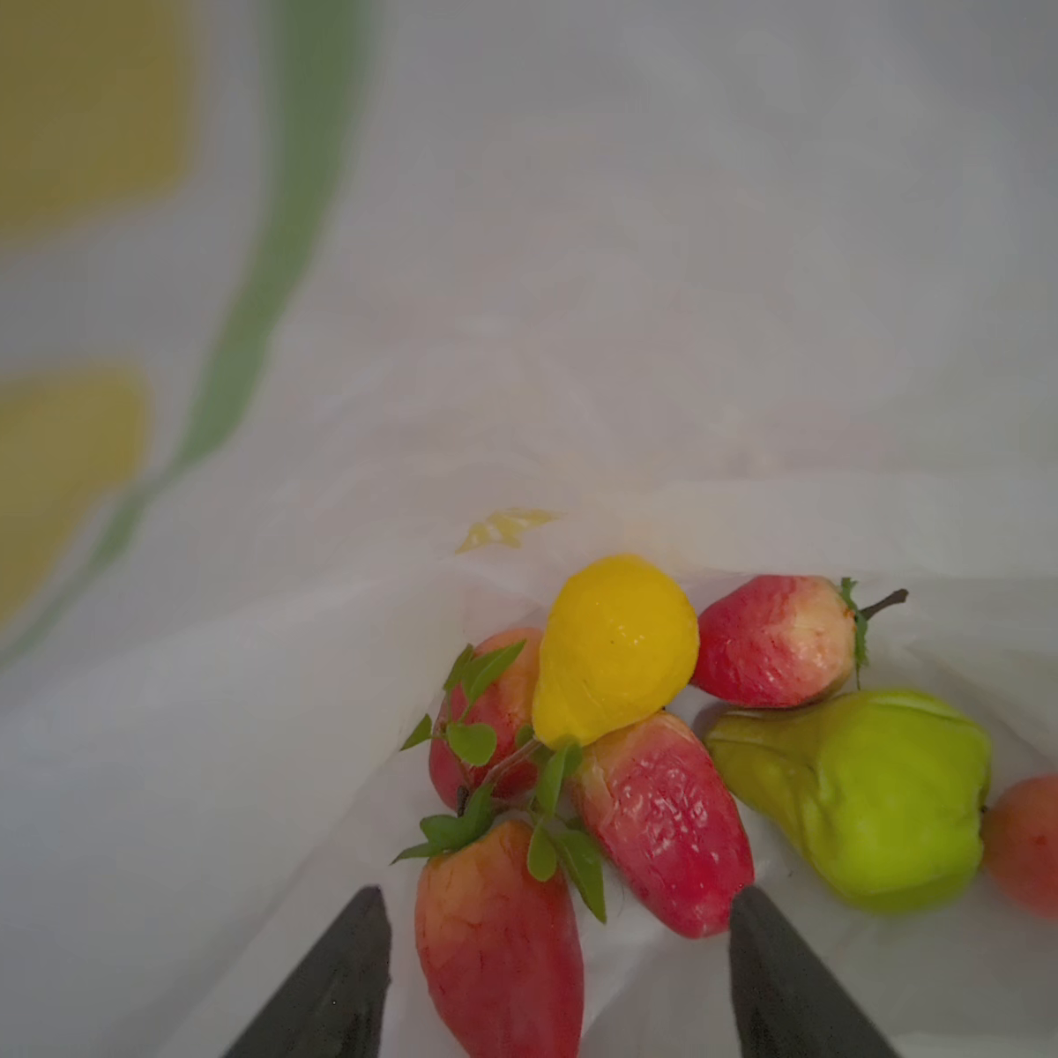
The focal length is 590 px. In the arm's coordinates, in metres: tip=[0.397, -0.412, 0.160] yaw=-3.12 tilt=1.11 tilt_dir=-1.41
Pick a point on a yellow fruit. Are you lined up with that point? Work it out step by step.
Yellow fruit: at (592, 703)
Going straight down, the gripper lands at: (642, 973)
Gap right in the image ~ -0.002 m
Gap up in the image ~ 0.069 m
Image right, in the arm's axes = (cos(yaw), sin(yaw)) = (cos(-3.12), sin(-3.12)) = (-1.000, -0.022)
Image up, in the arm's axes = (-sin(yaw), cos(yaw)) = (0.022, -1.000)
Move = gap right * image right + gap up * image up = -0.002 * (-1.000, -0.022) + 0.069 * (0.022, -1.000) = (0.004, -0.069) m
Target = tip + move = (0.397, -0.412) + (0.004, -0.069) = (0.401, -0.481) m
Length of the move = sqrt(0.004**2 + (-0.069)**2) = 0.069 m
Lined up (within 0.02 m)? 0.069 >= 0.02, so no
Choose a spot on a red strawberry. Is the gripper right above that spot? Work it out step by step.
Red strawberry: at (492, 920)
Going straight down, the gripper lands at: (642, 973)
Gap right in the image ~ -0.043 m
Gap up in the image ~ 0.013 m
Image right, in the arm's axes = (cos(yaw), sin(yaw)) = (cos(-3.12), sin(-3.12)) = (-1.000, -0.022)
Image up, in the arm's axes = (-sin(yaw), cos(yaw)) = (0.022, -1.000)
Move = gap right * image right + gap up * image up = -0.043 * (-1.000, -0.022) + 0.013 * (0.022, -1.000) = (0.043, -0.012) m
Target = tip + move = (0.397, -0.412) + (0.043, -0.012) = (0.440, -0.424) m
Length of the move = sqrt(0.043**2 + (-0.012)**2) = 0.045 m
Lined up (within 0.02 m)? 0.045 >= 0.02, so no
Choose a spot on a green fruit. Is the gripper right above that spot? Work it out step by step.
Green fruit: at (868, 769)
Going straight down, the gripper lands at: (642, 973)
Gap right in the image ~ 0.081 m
Gap up in the image ~ 0.047 m
Image right, in the arm's axes = (cos(yaw), sin(yaw)) = (cos(-3.12), sin(-3.12)) = (-1.000, -0.022)
Image up, in the arm's axes = (-sin(yaw), cos(yaw)) = (0.022, -1.000)
Move = gap right * image right + gap up * image up = 0.081 * (-1.000, -0.022) + 0.047 * (0.022, -1.000) = (-0.080, -0.049) m
Target = tip + move = (0.397, -0.412) + (-0.080, -0.049) = (0.317, -0.461) m
Length of the move = sqrt((-0.080)**2 + (-0.049)**2) = 0.094 m
Lined up (within 0.02 m)? 0.094 >= 0.02, so no
